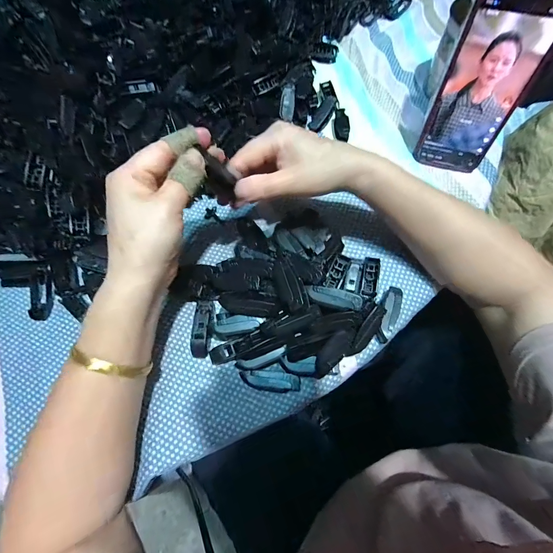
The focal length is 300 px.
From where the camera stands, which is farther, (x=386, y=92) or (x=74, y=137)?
(x=386, y=92)

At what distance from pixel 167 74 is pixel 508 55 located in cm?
35.7

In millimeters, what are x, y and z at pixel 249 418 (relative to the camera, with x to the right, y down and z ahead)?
(-24, 131, 274)

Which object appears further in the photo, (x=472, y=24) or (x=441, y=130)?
(x=441, y=130)

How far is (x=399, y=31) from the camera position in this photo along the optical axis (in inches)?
18.97

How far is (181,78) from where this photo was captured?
380 mm

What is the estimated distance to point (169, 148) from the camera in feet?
0.753

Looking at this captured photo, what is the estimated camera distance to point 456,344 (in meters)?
0.373

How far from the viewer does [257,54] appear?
0.420 m

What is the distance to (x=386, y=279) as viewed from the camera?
0.317m

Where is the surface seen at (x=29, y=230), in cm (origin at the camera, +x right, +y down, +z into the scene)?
(-25.9, -4.7, 33.7)

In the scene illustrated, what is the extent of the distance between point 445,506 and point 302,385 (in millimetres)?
151

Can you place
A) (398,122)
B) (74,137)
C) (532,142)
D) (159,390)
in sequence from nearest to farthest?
1. (159,390)
2. (74,137)
3. (398,122)
4. (532,142)

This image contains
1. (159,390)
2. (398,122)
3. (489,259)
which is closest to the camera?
(489,259)

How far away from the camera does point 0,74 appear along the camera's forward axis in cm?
42.1

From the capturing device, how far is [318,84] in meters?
0.428

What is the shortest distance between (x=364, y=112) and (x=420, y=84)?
104mm

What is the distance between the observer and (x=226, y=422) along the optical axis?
273 millimetres

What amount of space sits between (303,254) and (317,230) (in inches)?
2.06

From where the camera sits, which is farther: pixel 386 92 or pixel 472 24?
pixel 386 92

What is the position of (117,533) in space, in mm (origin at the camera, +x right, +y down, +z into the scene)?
(-116, 189, 220)

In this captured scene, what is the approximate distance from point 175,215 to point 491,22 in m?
0.309

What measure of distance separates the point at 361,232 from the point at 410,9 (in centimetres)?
43.3
